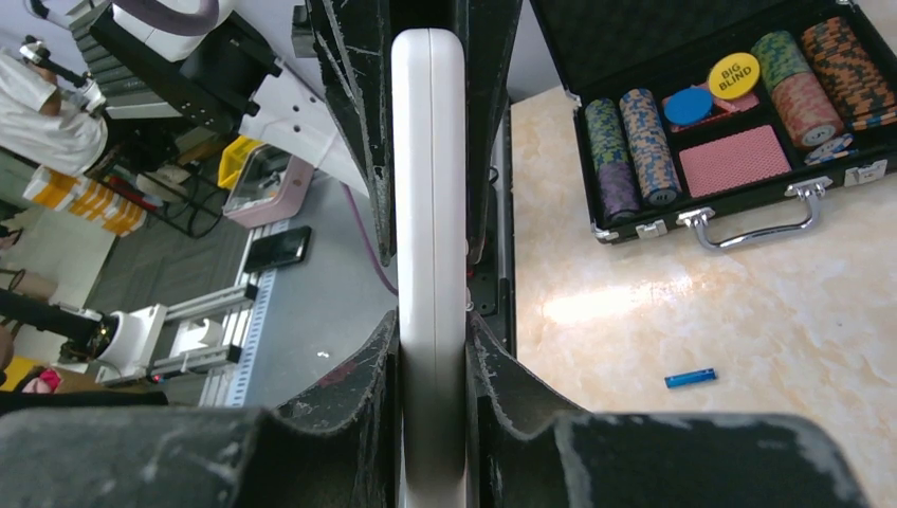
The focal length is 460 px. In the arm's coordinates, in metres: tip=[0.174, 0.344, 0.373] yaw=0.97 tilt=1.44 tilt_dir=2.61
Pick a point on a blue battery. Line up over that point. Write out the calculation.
Blue battery: pixel (699, 376)
Where the gripper would land: (638, 461)
Error right in the image: about 0.070 m
Error up in the image: about 0.065 m
Image right, in the arm's axes = (cos(yaw), sin(yaw)) = (cos(0.97), sin(0.97)) = (0.565, 0.825)
Image up, in the arm's axes = (-sin(yaw), cos(yaw)) = (-0.825, 0.565)
Move = error right * image right + error up * image up = 0.070 * (0.565, 0.825) + 0.065 * (-0.825, 0.565) = (-0.014, 0.094) m
Goal = tip + move = (0.174, 0.344) + (-0.014, 0.094) = (0.160, 0.438) m
Distance to move = sqrt((-0.014)^2 + 0.094^2) = 0.095 m
Lined up already (within 0.02 m)? 0.095 >= 0.02, so no
